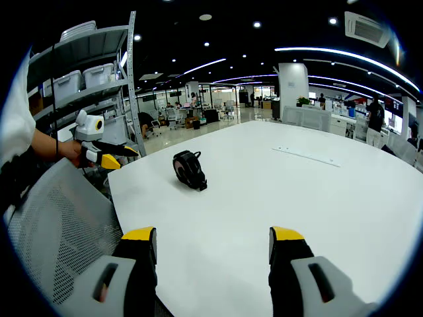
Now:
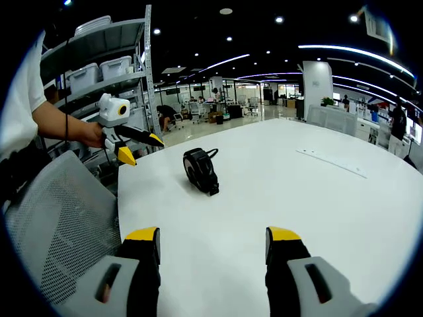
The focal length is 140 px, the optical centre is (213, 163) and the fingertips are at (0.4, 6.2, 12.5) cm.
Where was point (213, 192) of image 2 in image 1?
[202, 187]
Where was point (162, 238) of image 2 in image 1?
[158, 237]
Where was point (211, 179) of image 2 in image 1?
[199, 177]
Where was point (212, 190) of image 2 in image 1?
[201, 186]
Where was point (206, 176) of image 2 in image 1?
[195, 174]
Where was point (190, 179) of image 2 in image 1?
[180, 178]
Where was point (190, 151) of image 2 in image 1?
[180, 153]
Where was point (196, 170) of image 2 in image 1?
[186, 170]
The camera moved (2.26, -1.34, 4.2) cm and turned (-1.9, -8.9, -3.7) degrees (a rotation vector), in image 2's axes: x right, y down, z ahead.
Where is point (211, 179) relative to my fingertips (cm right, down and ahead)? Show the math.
In image 1: (199, 177)
Lens distortion: small
With the camera's turn undone = (199, 177) rotated by (1.9, 8.9, 3.7) degrees = (220, 172)
Shift in x = 220 - 211 = 9 px, too small to triangulate
Depth by eye ~ 29.2 cm
Right of the camera = (x - centre x) * depth / focal length = (211 - 213) * 29.2 / 140 = -0.4 cm
Down from the camera = (y - centre y) * depth / focal length = (179 - 163) * 29.2 / 140 = 3.3 cm
From the fingertips = (right, down, depth) - fingertips = (-0.4, 3.3, 29.2) - (0.4, 6.2, 12.5) = (-0.8, -2.9, 16.7) cm
If I closed now, would that point be between the fingertips? no
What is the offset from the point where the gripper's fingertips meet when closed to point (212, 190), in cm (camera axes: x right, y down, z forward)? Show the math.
In image 1: (201, 186)
Lens distortion: small
With the camera's turn undone = (201, 186) rotated by (1.9, 8.9, 3.7) degrees = (221, 181)
Shift in x = 221 - 212 = 9 px, too small to triangulate
Depth by eye ~ 29.0 cm
Right of the camera ~ -0.2 cm
Down from the camera ~ 5.8 cm
From the fingertips = (right, down, depth) - fingertips = (-0.2, 5.8, 29.0) - (0.4, 6.2, 12.5) = (-0.6, -0.4, 16.5) cm
If I closed now, would that point be between the fingertips? no
